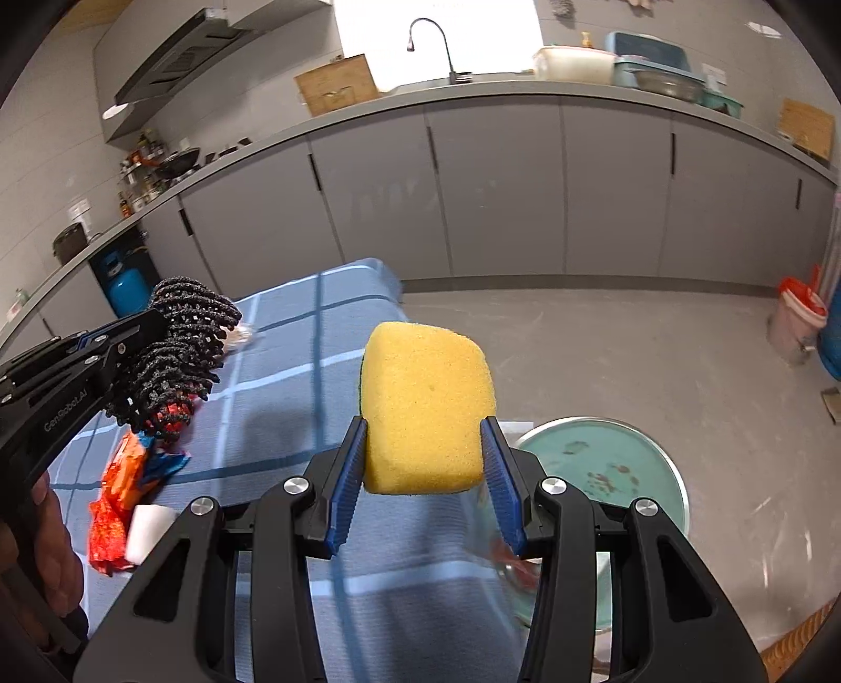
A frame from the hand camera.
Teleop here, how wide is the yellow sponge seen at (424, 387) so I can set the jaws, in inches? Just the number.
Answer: 2.1
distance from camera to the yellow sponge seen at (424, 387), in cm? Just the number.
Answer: 12.4
